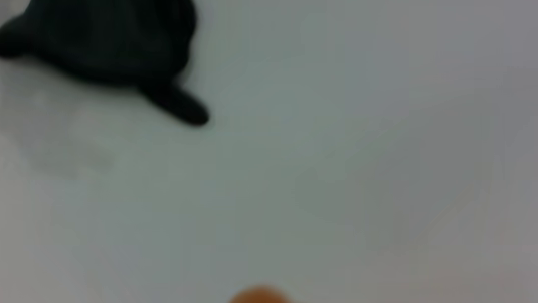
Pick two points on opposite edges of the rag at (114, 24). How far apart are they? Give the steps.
Actual size ≈ 9.5 cm
Endpoints: (5, 24), (195, 24)
Apparent size = 195 - 5 = 190 px
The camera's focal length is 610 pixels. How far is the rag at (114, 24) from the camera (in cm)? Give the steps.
Depth = focal length * actual size / apparent size = 610 * 9.5 / 190 = 30.5 cm
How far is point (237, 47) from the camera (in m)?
0.318
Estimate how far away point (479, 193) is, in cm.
27.9
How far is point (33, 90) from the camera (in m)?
0.309
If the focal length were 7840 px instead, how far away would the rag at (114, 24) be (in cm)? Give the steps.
Depth = focal length * actual size / apparent size = 7840 * 9.5 / 190 = 392.0 cm
